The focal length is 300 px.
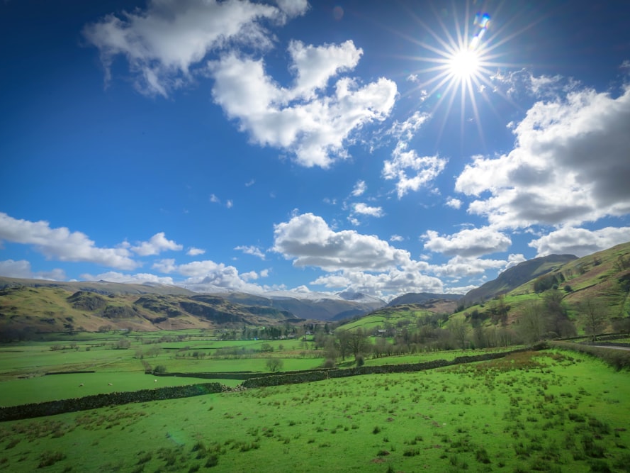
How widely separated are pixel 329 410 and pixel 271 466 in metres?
11.4

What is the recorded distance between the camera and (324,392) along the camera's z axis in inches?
1400

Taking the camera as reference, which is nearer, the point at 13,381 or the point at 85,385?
the point at 85,385

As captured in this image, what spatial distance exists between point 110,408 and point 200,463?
107 ft

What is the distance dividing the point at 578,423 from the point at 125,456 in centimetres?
2614

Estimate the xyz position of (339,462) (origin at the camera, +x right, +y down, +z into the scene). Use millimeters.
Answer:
(1213, 10897, 14180)

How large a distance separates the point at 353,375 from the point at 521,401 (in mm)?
33522

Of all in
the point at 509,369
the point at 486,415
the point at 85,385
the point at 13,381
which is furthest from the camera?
the point at 13,381

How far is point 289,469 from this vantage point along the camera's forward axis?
46.0ft

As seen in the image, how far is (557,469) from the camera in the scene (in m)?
10.6

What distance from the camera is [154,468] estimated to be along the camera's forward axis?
16460 mm

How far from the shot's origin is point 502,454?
41.3 feet

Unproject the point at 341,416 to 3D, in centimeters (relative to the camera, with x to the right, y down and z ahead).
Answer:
(214, 1377, 2247)

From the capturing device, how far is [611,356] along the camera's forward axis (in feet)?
87.4

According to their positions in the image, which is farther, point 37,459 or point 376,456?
point 37,459

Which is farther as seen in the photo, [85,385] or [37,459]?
[85,385]

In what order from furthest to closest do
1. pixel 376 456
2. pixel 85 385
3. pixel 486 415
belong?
1. pixel 85 385
2. pixel 486 415
3. pixel 376 456

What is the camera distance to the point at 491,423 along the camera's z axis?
54.5 feet

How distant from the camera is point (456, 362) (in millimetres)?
51296

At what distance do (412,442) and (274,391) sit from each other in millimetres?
31170

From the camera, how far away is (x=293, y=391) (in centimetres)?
3979

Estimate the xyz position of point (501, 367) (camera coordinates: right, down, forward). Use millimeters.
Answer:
(22436, 15889, 34684)

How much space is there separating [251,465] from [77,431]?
80.9 feet
